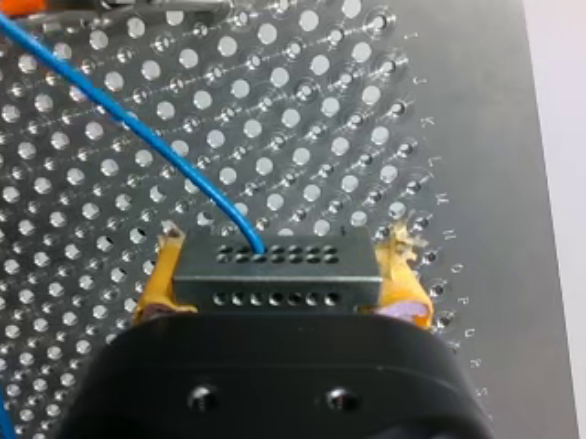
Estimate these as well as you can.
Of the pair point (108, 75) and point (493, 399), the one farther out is point (493, 399).
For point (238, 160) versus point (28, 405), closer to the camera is point (238, 160).
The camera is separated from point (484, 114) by 267 mm.
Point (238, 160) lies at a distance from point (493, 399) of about 203 mm.
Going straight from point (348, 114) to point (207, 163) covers 77 mm.
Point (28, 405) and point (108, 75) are 224 mm apart.
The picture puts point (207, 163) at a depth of 286 mm.
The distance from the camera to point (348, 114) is 272 mm.
